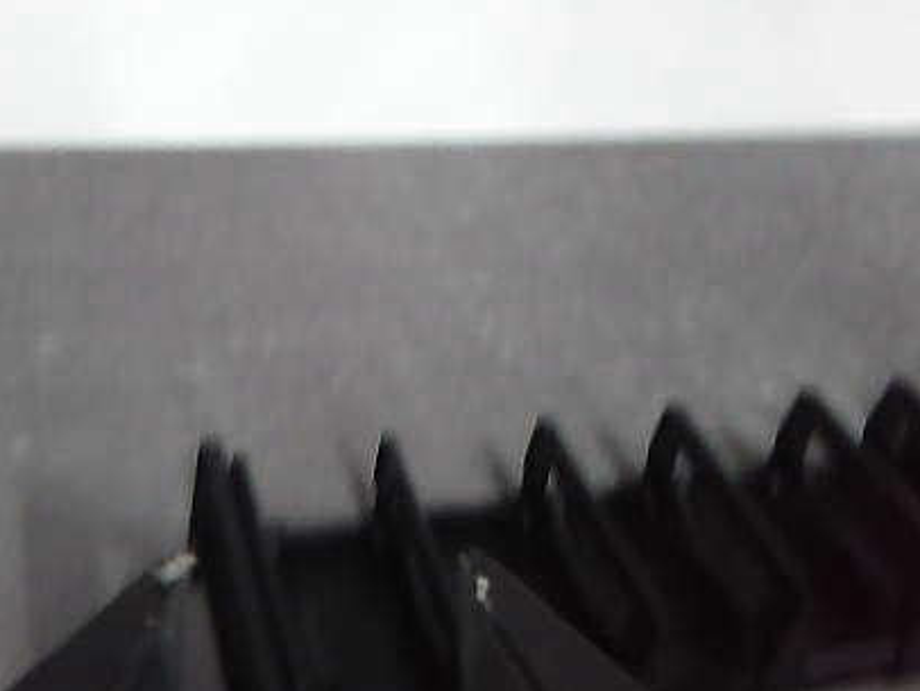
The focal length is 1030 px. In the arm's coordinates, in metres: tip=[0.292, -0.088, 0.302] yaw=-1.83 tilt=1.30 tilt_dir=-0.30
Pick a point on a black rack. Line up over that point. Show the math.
Black rack: at (601, 547)
Where the gripper would land: below the image
Gap right in the image ≈ 0.133 m
Gap up in the image ≈ 0.198 m
Image right, in the arm's axes = (cos(yaw), sin(yaw)) = (cos(-1.83), sin(-1.83)) = (-0.256, -0.967)
Image up, in the arm's axes = (-sin(yaw), cos(yaw)) = (0.967, -0.256)
Move = gap right · image right + gap up · image up = 0.133 · (-0.256, -0.967) + 0.198 · (0.967, -0.256) = (0.157, -0.179) m
Target = tip + move = (0.292, -0.088) + (0.157, -0.179) = (0.449, -0.267) m
Length of the move = √(0.157² + (-0.179)²) = 0.238 m
Lined up before moving (within 0.02 m)? 0.238 ≥ 0.02, so no
